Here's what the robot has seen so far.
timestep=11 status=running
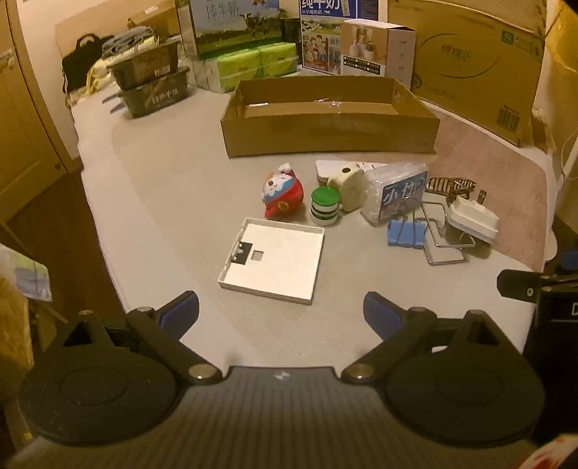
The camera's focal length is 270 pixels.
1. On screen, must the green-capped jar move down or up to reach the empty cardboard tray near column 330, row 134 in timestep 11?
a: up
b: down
a
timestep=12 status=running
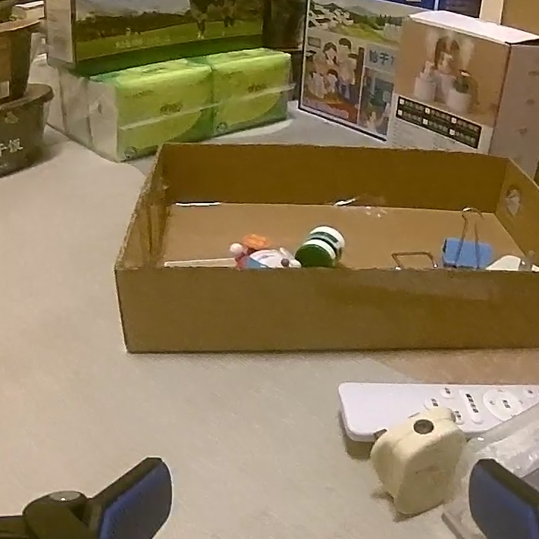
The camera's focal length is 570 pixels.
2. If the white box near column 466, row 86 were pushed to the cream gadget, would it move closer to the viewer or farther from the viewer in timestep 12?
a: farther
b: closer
b
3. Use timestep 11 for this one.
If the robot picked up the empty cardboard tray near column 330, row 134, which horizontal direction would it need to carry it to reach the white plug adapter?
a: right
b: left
a
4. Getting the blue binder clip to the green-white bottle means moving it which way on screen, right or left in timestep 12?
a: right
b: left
b
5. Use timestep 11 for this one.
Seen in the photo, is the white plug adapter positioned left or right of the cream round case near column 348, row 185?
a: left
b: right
b
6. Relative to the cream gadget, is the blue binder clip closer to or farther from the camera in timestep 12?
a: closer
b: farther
b
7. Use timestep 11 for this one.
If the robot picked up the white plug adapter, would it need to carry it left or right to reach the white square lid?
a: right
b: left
b
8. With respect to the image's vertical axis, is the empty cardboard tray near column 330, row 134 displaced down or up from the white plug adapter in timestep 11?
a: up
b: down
a
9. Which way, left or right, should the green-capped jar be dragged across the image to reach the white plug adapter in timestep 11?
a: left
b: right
b
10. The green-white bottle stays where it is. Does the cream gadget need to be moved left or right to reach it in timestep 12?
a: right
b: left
b
